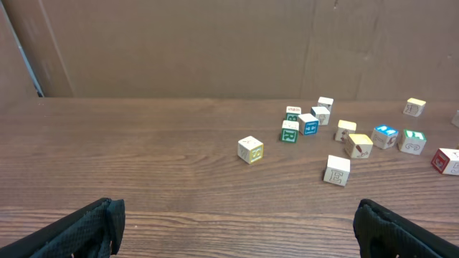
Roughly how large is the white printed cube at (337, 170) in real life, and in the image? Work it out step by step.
Real size ≈ 3.9 cm
Opposite edges: (334, 183), (340, 158)
Size in pixels = sqrt((340 - 334)^2 + (183 - 158)^2) = 26 px
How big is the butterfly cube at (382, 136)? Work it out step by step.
Real size ≈ 4.2 cm
Opposite edges: (372, 132), (395, 141)
Size in pixels = sqrt((395 - 372)^2 + (141 - 132)^2) = 25 px
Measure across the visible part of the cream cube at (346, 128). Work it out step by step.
Real size ≈ 4.1 cm
Opposite edges: (343, 142), (348, 121)
Size in pixels = sqrt((348 - 343)^2 + (142 - 121)^2) = 22 px
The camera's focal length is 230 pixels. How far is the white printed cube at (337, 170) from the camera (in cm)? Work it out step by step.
Distance = focal length * real size / size in pixels = 230 * 3.9 / 26 = 34.5 cm
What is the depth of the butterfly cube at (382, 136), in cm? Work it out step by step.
Distance = focal length * real size / size in pixels = 230 * 4.2 / 25 = 38.6 cm
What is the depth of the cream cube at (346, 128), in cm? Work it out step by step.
Distance = focal length * real size / size in pixels = 230 * 4.1 / 22 = 42.9 cm
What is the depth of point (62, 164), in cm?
38.5
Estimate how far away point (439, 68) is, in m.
0.568
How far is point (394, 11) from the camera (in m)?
0.512
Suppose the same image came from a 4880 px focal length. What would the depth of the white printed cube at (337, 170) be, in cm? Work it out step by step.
Distance = focal length * real size / size in pixels = 4880 * 3.9 / 26 = 732.0 cm
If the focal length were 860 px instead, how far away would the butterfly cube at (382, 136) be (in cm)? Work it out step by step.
Distance = focal length * real size / size in pixels = 860 * 4.2 / 25 = 144.5 cm
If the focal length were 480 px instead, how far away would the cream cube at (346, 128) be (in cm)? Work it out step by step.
Distance = focal length * real size / size in pixels = 480 * 4.1 / 22 = 89.5 cm
